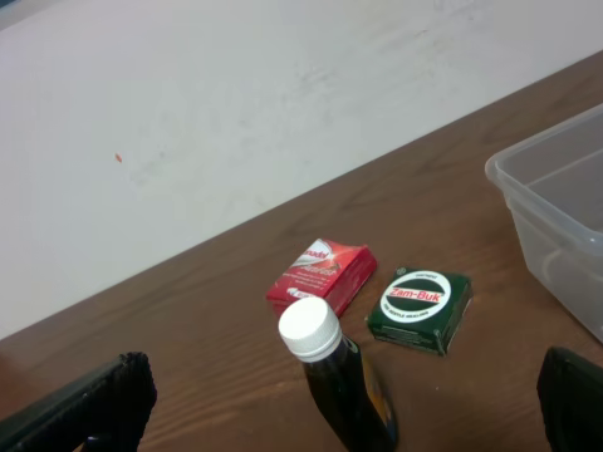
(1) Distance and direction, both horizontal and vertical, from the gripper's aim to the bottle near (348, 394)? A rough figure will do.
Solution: To aim the arm at the bottle near (348, 394), jog it 0.01 metres right and 0.11 metres down.
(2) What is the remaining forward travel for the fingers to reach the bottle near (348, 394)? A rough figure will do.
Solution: The remaining forward travel before the fingers are even with the bottle near (348, 394) is 0.09 metres.
